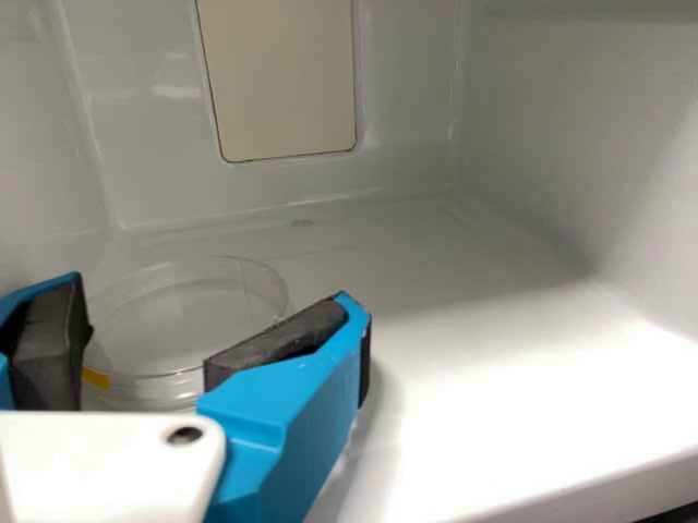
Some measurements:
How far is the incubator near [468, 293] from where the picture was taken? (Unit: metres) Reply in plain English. About 0.233 m.
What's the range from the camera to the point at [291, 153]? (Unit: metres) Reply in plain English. It's about 0.320 m away.
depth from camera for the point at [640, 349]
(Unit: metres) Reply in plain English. It's roughly 0.195 m from the lens.
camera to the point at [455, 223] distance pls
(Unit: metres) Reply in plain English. Depth: 0.302 m.
